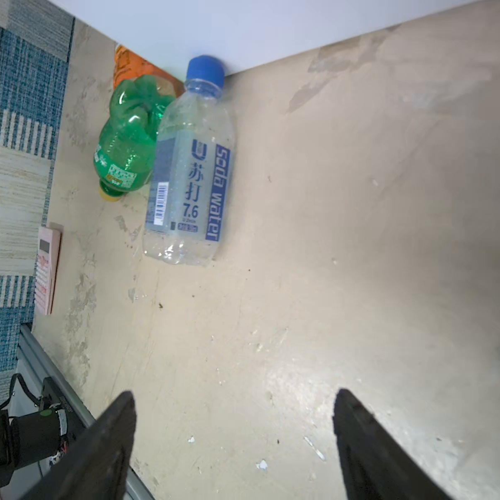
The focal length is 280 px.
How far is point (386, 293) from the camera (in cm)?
16.7
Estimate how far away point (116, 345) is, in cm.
36.4
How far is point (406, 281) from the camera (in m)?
0.161
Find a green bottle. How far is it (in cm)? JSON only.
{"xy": [126, 150], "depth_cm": 27.1}
